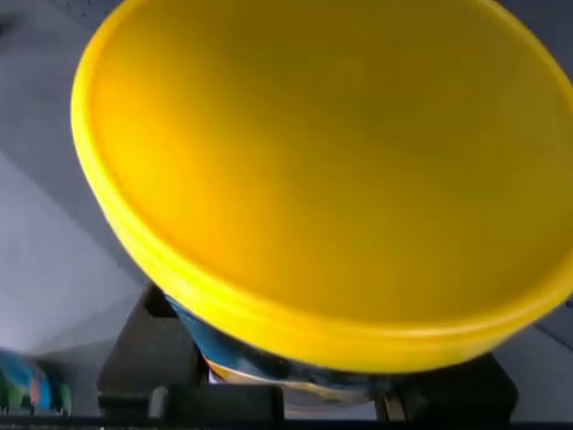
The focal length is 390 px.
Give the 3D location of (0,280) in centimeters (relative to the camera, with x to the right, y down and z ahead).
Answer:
(-20.0, 4.6, 25.4)

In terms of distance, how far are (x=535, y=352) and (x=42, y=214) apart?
358 mm

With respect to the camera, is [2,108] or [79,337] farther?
[2,108]

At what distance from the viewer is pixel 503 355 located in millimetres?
266

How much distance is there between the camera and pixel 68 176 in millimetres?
301

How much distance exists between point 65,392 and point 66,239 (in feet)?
0.359

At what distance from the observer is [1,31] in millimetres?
379

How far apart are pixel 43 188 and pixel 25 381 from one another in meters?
0.176

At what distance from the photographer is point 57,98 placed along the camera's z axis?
34.2cm

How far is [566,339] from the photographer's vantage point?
0.268m

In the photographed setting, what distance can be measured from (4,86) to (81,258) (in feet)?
0.681

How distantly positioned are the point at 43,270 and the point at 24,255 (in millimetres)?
21

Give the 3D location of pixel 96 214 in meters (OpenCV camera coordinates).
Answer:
(-0.147, 0.000, 0.287)

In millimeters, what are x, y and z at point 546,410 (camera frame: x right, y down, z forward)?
(155, 118, 252)

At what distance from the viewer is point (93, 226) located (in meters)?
0.282

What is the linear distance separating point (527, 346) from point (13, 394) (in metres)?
0.295

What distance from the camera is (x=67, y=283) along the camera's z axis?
25.8 centimetres

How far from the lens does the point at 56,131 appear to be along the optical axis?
32.2 cm

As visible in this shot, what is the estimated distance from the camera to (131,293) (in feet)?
0.852

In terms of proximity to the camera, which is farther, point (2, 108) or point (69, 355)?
point (2, 108)
